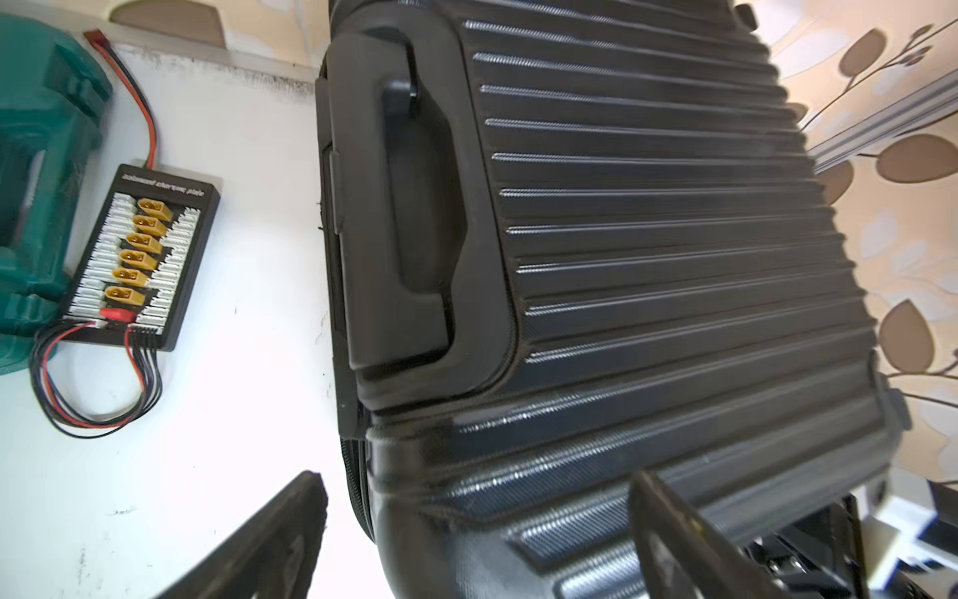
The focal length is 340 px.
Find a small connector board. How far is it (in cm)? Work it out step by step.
Location: (137, 267)
Endpoints: (112, 344), (164, 173)
Size in pixels = sqrt((164 - 112)^2 + (344 - 173)^2) = 179 px
Real size: about 13.7 cm
Depth = focal length * real size / size in pixels = 340 * 13.7 / 179 = 26.0 cm
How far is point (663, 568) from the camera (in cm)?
7.9
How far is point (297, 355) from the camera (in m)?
0.30
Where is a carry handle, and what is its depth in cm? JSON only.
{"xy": [394, 317], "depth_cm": 14.3}
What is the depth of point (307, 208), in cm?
33.6
